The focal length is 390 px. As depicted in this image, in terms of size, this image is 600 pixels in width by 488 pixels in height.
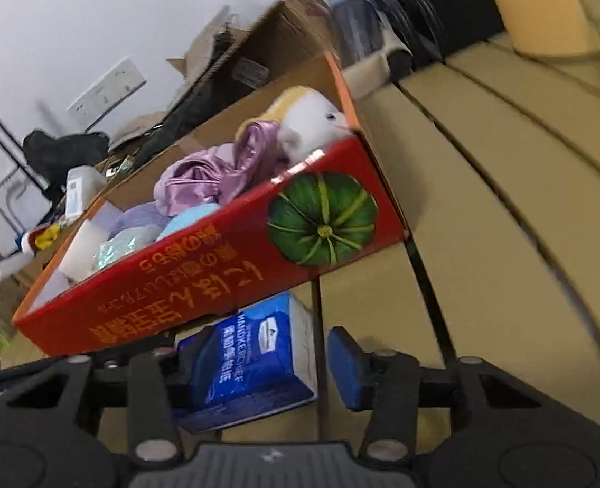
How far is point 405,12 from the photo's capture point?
0.36 meters

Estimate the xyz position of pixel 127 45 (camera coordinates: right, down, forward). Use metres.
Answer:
(-0.431, -0.507, 0.840)

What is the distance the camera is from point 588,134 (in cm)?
17.9

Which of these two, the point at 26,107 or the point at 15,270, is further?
the point at 26,107

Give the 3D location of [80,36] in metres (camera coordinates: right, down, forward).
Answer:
(-0.566, -0.548, 0.809)

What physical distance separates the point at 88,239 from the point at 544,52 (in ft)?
1.44

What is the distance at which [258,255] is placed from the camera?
0.21 metres

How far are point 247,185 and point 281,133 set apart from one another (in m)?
0.05

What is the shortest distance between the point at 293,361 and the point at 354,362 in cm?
3.7

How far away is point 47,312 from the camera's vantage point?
0.808 ft

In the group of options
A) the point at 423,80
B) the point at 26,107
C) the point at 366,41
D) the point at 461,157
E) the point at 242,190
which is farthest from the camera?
the point at 26,107

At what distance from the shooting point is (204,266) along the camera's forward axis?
0.21m

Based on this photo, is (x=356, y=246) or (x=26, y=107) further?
(x=26, y=107)

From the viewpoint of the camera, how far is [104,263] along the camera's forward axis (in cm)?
29.1

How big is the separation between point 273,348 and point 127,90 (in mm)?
994

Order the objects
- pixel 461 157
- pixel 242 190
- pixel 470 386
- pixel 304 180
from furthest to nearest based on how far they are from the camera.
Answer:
pixel 242 190
pixel 461 157
pixel 304 180
pixel 470 386

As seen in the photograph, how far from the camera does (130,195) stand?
17.24 inches

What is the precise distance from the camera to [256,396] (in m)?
0.14

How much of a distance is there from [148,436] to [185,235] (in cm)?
15.1

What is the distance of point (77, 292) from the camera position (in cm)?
23.2

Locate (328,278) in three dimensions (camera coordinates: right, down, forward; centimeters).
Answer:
(1.6, 1.9, 21.9)

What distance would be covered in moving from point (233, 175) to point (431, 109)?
0.560 ft
